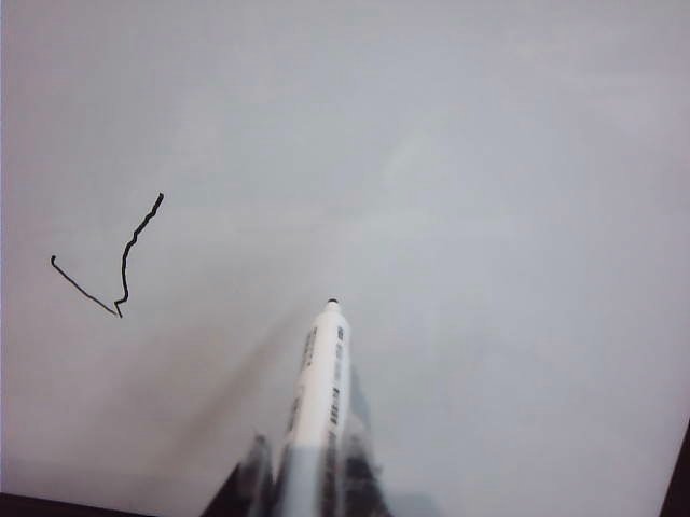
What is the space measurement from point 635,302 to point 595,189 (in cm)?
6.1

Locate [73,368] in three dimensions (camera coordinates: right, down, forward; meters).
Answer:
(-0.182, 0.074, 0.324)

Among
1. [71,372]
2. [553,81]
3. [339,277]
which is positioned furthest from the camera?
[71,372]

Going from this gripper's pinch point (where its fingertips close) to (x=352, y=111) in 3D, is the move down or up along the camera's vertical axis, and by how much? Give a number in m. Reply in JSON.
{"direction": "up", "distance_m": 0.101}

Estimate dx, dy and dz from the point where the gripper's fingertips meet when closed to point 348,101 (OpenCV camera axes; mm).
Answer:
(8, -105, 117)

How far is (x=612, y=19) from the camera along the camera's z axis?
0.182 metres

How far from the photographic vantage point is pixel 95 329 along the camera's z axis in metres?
0.305

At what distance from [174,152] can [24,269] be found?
13.5cm

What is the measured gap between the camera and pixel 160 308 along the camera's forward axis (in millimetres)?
287

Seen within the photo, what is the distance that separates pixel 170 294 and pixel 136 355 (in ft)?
0.190

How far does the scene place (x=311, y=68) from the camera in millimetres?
211

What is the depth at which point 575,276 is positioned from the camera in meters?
0.230

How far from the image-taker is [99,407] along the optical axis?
337 millimetres

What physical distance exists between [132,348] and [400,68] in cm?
23.1

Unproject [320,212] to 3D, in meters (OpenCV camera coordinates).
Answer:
(-0.015, -0.022, 0.239)

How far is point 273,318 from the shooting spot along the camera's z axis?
27.4 centimetres

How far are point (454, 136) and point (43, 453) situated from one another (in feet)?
1.234

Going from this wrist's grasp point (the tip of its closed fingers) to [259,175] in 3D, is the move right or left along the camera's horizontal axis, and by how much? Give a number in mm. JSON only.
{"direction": "left", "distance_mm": 36}

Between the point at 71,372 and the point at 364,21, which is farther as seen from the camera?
the point at 71,372

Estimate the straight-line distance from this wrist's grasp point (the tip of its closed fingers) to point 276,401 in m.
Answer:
0.215

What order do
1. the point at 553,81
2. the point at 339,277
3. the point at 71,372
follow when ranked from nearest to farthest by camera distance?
the point at 553,81
the point at 339,277
the point at 71,372

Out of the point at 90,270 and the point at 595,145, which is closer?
the point at 595,145

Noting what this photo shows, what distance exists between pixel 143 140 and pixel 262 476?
20.5 cm

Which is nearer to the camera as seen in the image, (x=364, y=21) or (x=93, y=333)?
(x=364, y=21)

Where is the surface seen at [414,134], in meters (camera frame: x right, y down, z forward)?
(0.028, -0.054, 0.214)

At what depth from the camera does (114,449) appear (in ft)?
1.158

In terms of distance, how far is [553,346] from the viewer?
0.816ft
